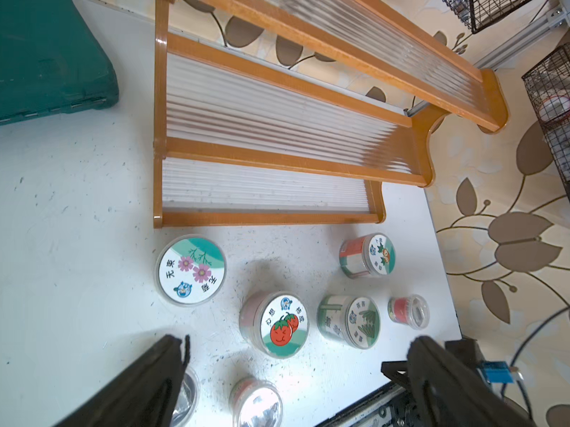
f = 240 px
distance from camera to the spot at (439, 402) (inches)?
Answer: 3.1 inches
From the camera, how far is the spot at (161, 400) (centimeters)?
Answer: 8.7 centimeters
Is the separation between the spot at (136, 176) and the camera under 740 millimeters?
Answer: yes
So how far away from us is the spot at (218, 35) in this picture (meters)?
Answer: 0.516 meters
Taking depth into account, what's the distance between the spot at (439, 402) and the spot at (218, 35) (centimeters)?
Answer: 63.4 centimeters
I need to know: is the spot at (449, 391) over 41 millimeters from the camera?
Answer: yes
